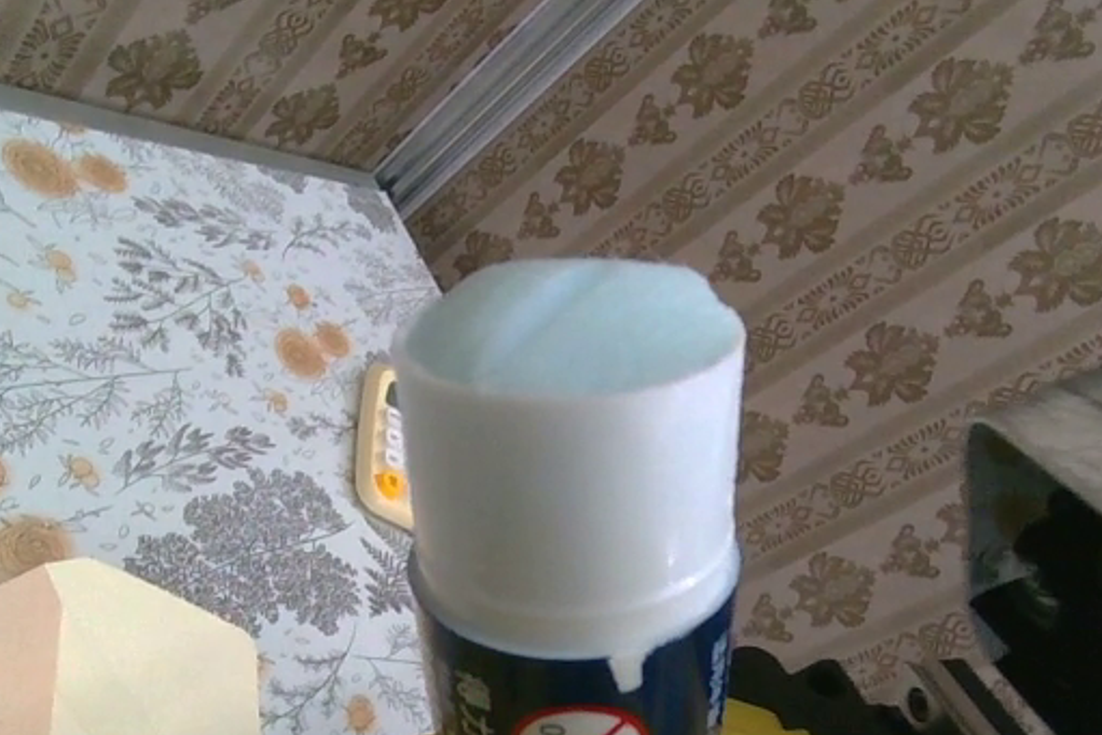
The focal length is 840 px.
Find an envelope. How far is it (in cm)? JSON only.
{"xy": [63, 733], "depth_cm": 34.5}
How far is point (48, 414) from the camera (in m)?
0.411
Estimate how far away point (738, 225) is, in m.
0.704
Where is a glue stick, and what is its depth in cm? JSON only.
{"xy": [570, 386], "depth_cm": 5.0}
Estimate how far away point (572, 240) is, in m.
0.776
